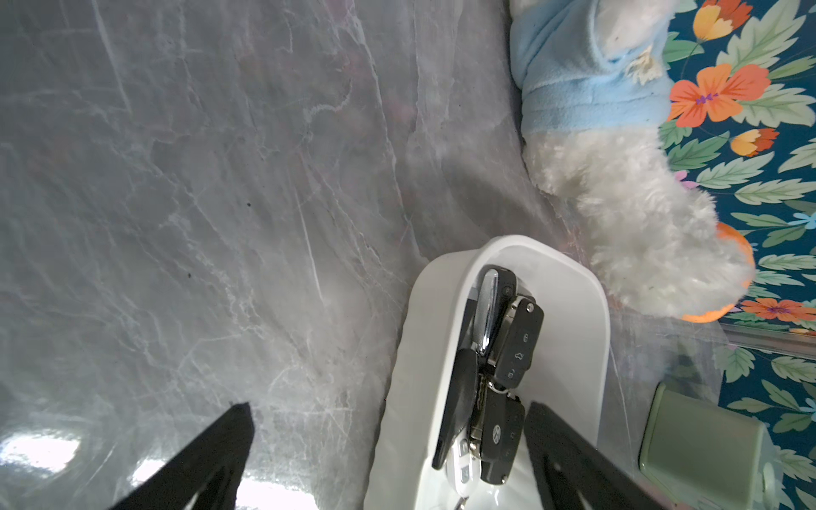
The forward offset of the car key @ (517, 338) from the gripper's fingertips along the gripper's axis is 101 mm.
To be in line with the car key @ (517, 338), the fingertips should slide 91 mm right.
